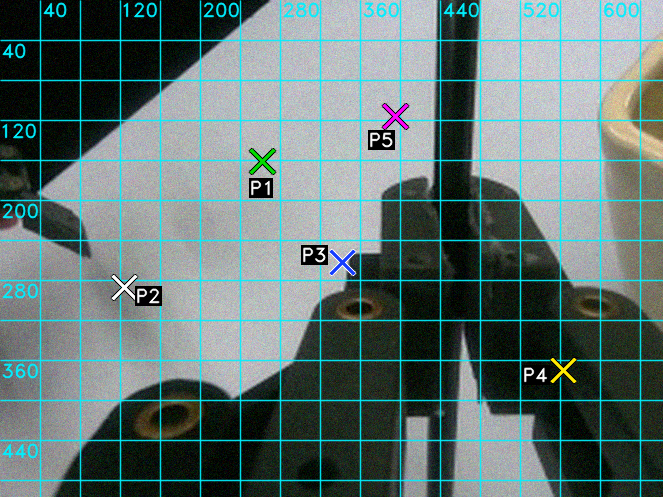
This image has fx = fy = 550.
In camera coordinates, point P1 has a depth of 389 millimeters.
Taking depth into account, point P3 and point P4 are 230 millimeters apart.
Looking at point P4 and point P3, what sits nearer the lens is point P4.
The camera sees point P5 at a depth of 348 millimeters.
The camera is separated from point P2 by 377 millimeters.
